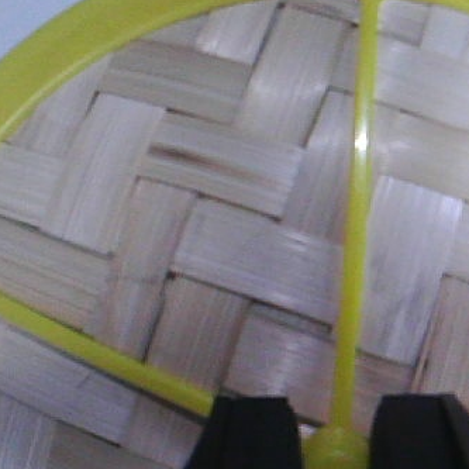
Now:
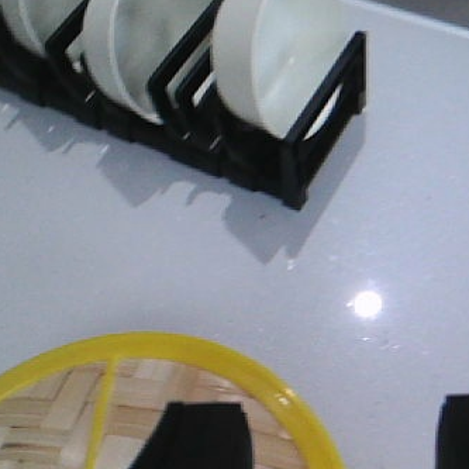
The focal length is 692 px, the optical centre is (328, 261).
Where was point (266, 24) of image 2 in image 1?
out of view
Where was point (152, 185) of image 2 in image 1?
out of view
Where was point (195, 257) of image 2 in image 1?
out of view
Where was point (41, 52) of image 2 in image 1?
out of view
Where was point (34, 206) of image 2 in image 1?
out of view
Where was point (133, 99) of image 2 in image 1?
out of view
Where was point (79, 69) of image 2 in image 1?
out of view
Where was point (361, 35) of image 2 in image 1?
out of view
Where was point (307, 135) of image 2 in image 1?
out of view
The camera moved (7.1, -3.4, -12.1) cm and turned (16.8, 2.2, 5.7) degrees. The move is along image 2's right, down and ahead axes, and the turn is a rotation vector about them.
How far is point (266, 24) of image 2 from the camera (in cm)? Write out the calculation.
Match in image 1: out of view, so can't triangulate
Depth ~ 49.6 cm
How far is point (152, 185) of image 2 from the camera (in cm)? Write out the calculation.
Match in image 1: out of view, so can't triangulate
Depth ~ 55.7 cm
